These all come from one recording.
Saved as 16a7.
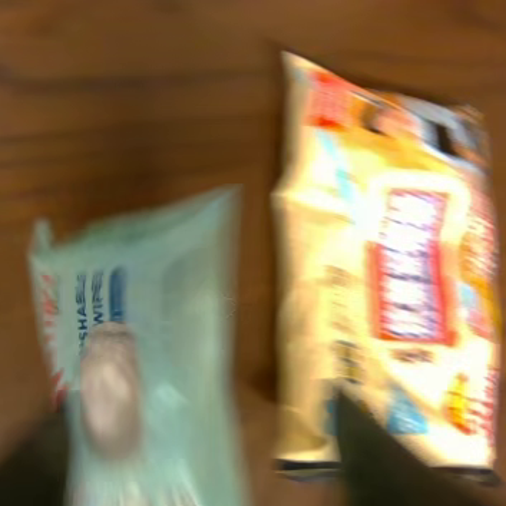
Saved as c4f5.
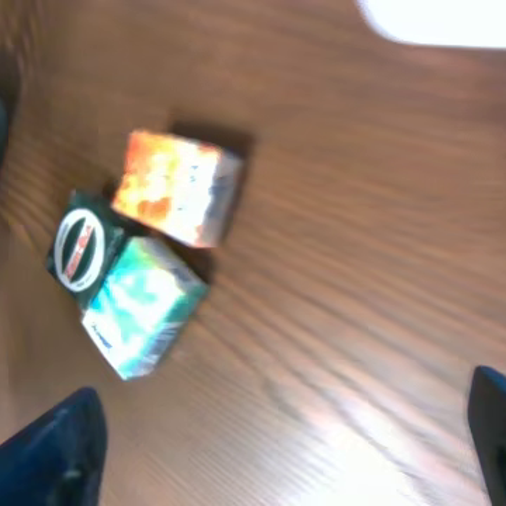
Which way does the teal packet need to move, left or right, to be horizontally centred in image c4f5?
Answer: right
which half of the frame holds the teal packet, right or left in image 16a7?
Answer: left
